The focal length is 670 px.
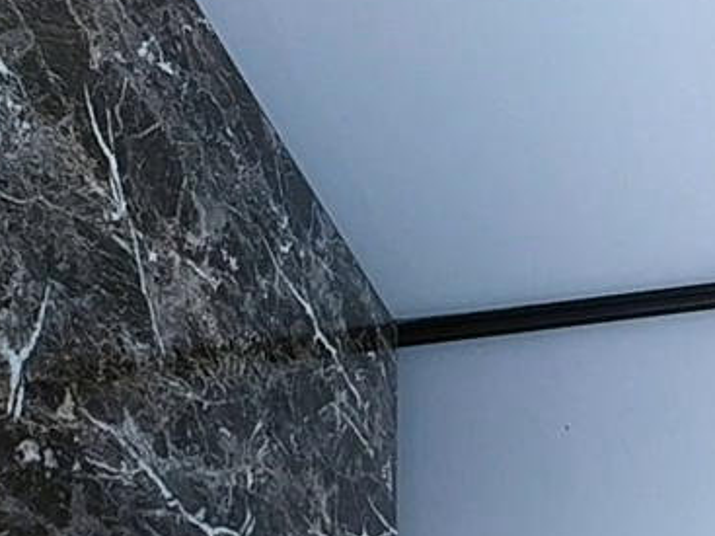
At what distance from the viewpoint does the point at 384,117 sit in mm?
661

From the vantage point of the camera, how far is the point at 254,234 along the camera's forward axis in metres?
0.56

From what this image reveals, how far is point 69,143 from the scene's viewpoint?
0.35 metres

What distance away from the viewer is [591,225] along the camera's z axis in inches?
31.21

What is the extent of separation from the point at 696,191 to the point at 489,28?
1.154 ft

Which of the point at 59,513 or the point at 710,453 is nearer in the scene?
the point at 59,513

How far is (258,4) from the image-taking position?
54.3 cm

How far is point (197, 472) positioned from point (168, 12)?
327mm

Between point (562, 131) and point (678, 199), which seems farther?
point (678, 199)

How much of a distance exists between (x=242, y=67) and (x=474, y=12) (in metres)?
0.21

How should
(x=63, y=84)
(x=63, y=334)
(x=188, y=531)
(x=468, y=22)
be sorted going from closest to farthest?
(x=63, y=334)
(x=63, y=84)
(x=188, y=531)
(x=468, y=22)

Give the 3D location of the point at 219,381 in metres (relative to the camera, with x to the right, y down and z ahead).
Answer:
(-0.099, 0.079, 0.466)

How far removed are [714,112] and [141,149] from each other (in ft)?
1.80

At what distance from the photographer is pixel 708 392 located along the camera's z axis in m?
0.83

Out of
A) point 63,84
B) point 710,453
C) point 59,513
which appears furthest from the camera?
point 710,453

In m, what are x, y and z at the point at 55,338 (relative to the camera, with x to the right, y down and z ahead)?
(-0.153, 0.032, 0.315)

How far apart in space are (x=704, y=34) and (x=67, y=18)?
0.52 metres

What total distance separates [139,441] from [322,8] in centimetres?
38.0

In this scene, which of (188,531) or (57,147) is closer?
(57,147)

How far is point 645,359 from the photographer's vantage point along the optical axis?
2.916 ft

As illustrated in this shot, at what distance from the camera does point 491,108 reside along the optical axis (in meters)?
0.64

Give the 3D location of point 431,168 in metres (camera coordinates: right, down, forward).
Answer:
(0.079, -0.108, 0.721)

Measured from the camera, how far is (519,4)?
53.5cm
